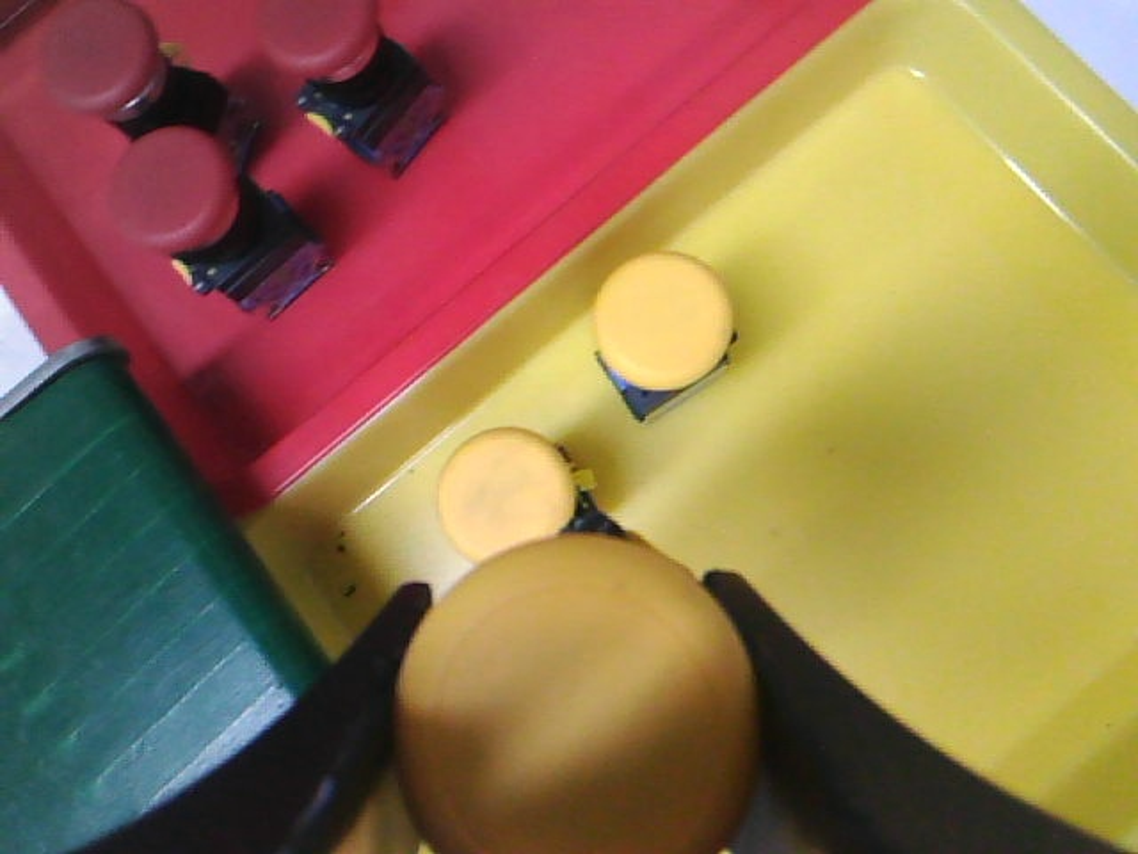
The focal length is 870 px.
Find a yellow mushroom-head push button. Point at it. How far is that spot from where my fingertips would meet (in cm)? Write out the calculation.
Where the fingertips would meet: pixel (580, 644), depth: about 11.7 cm
Yellow mushroom-head push button: pixel (578, 707), depth: about 8.5 cm
Forward = object depth - fingertip depth = 8.5 - 11.7 = -3.2 cm
Right of the fingertips: about 0.0 cm
Down from the fingertips: about -0.3 cm
Distance = sqrt(forward^2 + right^2 + down^2) = sqrt((-3.2)^2 + 0.0^2 + (-0.3)^2) = 3.2 cm
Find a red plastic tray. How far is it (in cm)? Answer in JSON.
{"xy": [582, 98], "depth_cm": 32.4}
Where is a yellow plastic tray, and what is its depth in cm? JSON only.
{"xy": [911, 452], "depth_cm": 28.6}
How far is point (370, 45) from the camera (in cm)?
26.2
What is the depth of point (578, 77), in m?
0.326
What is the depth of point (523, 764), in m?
0.083
